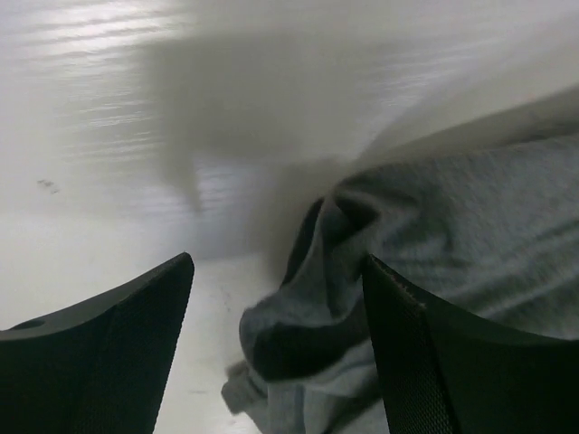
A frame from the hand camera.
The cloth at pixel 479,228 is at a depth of 6.2 in.
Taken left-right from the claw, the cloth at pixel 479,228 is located 3.6 in right.
